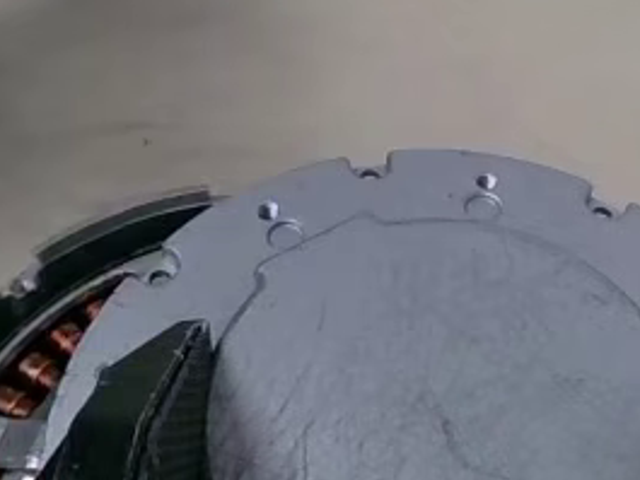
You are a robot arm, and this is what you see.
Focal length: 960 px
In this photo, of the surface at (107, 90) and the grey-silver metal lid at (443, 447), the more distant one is the surface at (107, 90).
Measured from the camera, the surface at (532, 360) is 4.0 inches away.
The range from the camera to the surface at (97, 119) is 7.1 inches.
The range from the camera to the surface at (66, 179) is 6.7 inches.
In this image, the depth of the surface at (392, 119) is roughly 6.8 inches.
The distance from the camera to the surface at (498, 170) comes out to 4.8 inches.
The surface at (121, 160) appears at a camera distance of 6.8 inches.
